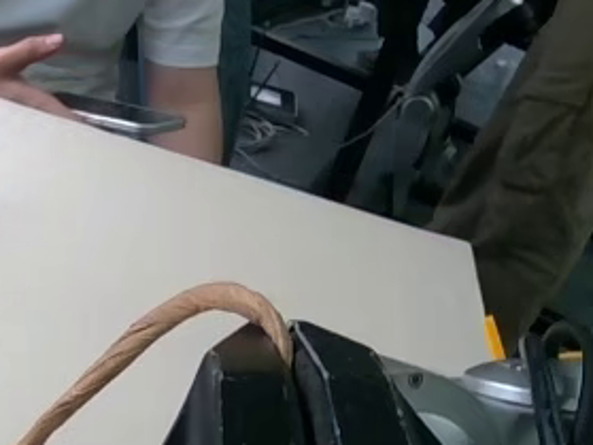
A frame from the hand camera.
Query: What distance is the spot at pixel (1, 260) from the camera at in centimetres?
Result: 45.5 cm.
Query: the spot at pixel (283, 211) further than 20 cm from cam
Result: Yes.
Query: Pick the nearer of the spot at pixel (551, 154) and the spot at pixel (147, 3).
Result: The spot at pixel (147, 3).
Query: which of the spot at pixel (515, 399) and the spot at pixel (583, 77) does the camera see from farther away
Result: The spot at pixel (583, 77).
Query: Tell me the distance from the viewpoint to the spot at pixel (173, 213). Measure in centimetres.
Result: 54.8 cm.
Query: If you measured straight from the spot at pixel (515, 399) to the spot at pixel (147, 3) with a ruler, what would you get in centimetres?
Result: 81.4 cm.
